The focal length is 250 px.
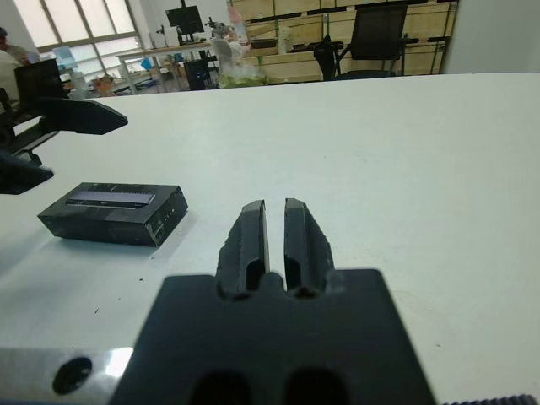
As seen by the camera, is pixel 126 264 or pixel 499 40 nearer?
pixel 126 264

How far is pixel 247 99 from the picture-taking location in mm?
610

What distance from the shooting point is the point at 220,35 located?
111.78 inches

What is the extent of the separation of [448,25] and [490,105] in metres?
2.64

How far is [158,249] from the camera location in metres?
0.21

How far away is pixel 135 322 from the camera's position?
15.5 cm

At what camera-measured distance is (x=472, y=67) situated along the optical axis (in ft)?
6.95

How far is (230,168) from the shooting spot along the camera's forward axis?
0.32 meters

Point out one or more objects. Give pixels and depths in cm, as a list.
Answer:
- black office chair (375, 39): 212.1 cm

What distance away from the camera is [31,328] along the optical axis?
0.520ft

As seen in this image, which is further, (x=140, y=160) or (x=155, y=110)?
(x=155, y=110)

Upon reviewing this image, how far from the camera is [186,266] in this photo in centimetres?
18.9

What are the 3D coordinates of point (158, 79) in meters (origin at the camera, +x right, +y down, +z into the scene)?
(-1.778, -2.021, 3.684)

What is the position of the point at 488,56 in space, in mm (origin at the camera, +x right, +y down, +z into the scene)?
(1706, -1300, 1979)

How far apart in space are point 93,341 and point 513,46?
2.84 m

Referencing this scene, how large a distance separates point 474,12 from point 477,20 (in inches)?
2.80

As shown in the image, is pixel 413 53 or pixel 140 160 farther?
pixel 413 53

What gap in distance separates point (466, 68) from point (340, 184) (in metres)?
2.78
